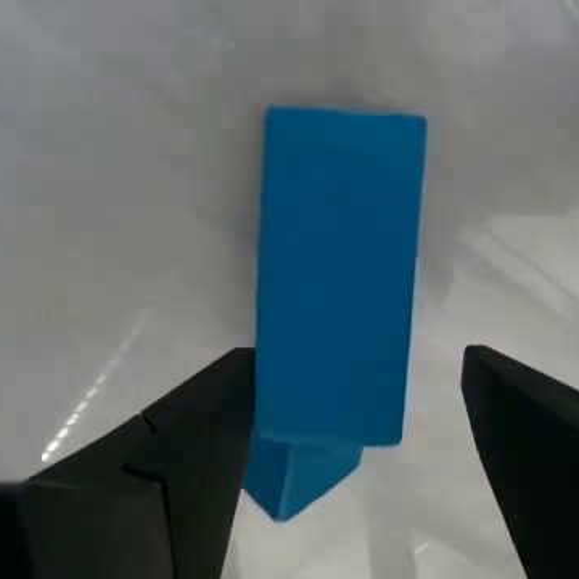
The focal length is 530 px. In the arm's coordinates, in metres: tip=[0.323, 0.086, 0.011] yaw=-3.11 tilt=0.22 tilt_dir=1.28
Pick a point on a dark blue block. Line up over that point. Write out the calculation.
Dark blue block: at (344, 155)
Where the gripper would land: (372, 376)
Offset right in the picture ≈ -0.007 m
Offset up in the picture ≈ 0.043 m
Picture right, in the arm's axes = (cos(yaw), sin(yaw)) = (cos(-3.11), sin(-3.11)) = (-1.000, -0.032)
Picture up, in the arm's axes = (-sin(yaw), cos(yaw)) = (0.032, -1.000)
Move = offset right · picture right + offset up · picture up = -0.007 · (-1.000, -0.032) + 0.043 · (0.032, -1.000) = (0.008, -0.043) m
Target = tip + move = (0.323, 0.086) + (0.008, -0.043) = (0.331, 0.043) m
Length of the move = √(0.008² + (-0.043)²) = 0.044 m
Lined up to begin with (within 0.02 m)? 0.044 ≥ 0.02, so no
